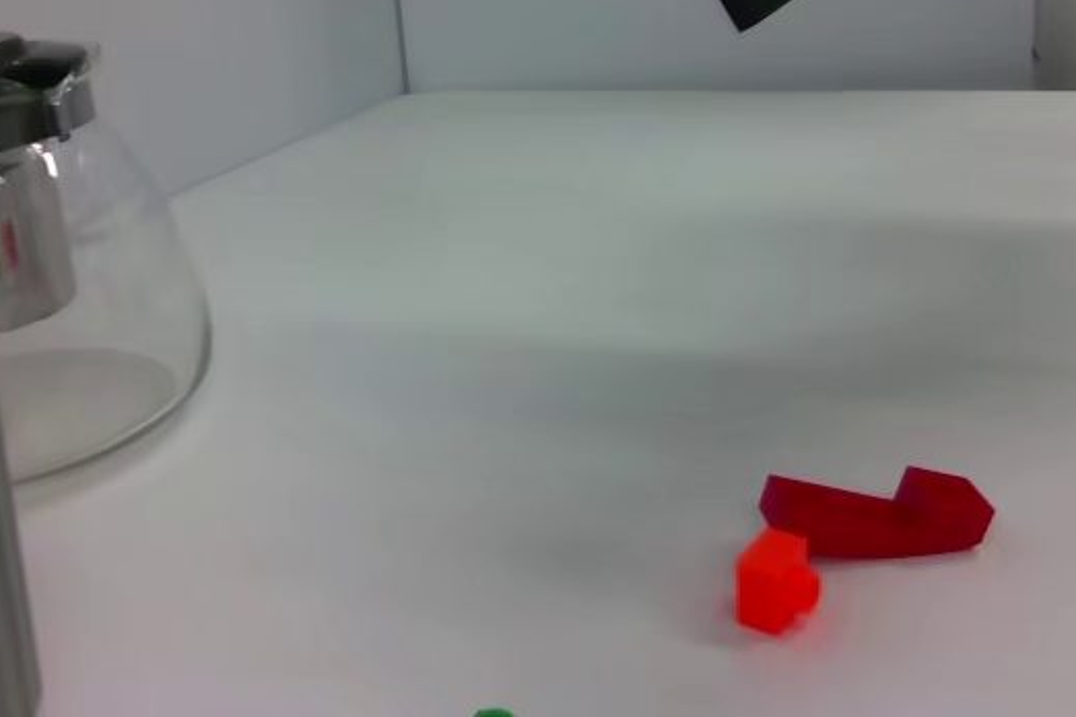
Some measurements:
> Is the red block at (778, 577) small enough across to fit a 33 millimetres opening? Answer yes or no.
yes
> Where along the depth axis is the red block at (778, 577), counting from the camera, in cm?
26.3 centimetres
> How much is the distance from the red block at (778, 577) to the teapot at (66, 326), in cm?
20.9 centimetres
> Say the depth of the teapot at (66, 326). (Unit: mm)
364 millimetres
